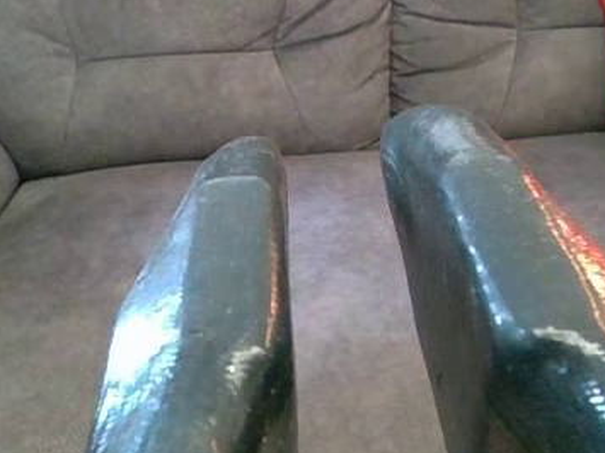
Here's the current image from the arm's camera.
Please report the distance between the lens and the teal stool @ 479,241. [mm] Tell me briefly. This image doesn't seem to have a teal stool in it.
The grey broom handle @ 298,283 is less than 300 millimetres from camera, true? I can't spot any grey broom handle.
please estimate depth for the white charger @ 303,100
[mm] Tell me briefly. I don't see the white charger anywhere in the frame.
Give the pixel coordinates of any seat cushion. 34,346
